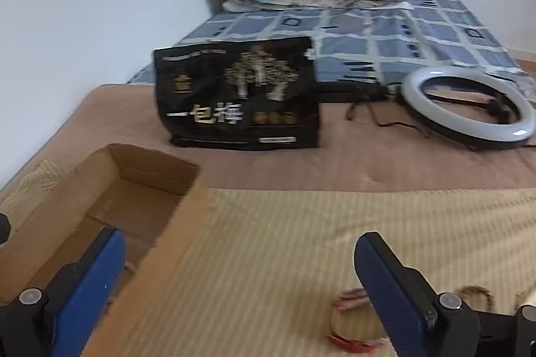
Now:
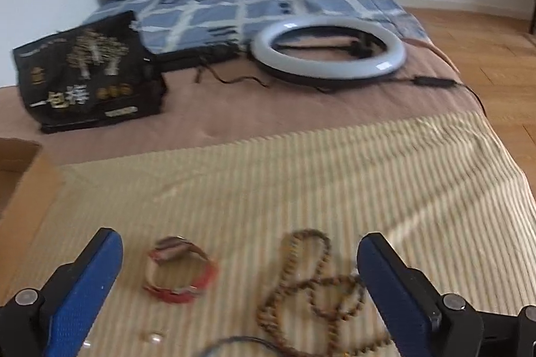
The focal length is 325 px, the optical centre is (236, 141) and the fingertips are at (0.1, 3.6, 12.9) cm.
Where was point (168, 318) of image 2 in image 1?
out of view
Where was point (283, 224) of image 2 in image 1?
[454, 280]
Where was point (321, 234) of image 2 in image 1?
[486, 291]
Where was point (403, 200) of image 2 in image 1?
out of view
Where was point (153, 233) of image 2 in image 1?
[329, 280]
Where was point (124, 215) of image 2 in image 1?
[294, 256]
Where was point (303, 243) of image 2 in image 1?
[469, 299]
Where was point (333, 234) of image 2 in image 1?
[493, 292]
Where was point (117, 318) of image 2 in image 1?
out of view
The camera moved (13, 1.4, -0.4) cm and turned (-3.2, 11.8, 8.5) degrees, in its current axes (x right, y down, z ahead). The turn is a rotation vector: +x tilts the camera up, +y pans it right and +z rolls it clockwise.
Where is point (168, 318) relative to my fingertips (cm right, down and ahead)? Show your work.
Match in image 1: out of view, so can't triangulate
Depth by eye ≈ 23.8 cm
Right of the camera ≈ -5.7 cm
Down from the camera ≈ 14.8 cm
From the fingertips = (right, down, depth) - fingertips = (-5.7, 14.8, 23.8) - (0.1, 3.6, 12.9) = (-5.8, 11.2, 10.9) cm
Is that point where the fingertips would close? no
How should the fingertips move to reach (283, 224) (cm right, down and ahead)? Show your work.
Match in image 1: (454, 280)
Lens distortion: too large to triangulate
Depth by eye ≈ 29.0 cm
Right of the camera ≈ 4.4 cm
Down from the camera ≈ 7.6 cm
From the fingertips = (right, down, depth) - fingertips = (4.4, 7.6, 29.0) - (0.1, 3.6, 12.9) = (4.3, 4.0, 16.1) cm
Is that point where the fingertips would close? no
